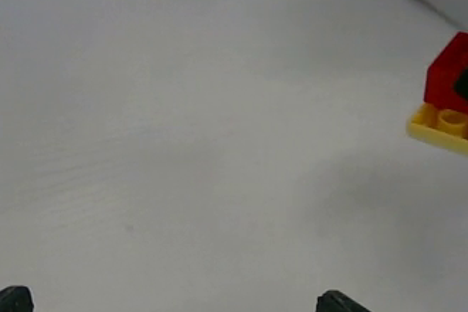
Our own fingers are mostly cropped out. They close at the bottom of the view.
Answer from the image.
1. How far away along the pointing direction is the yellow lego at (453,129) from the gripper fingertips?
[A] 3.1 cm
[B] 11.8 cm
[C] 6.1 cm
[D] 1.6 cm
B
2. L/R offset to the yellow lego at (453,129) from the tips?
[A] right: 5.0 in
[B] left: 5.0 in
A
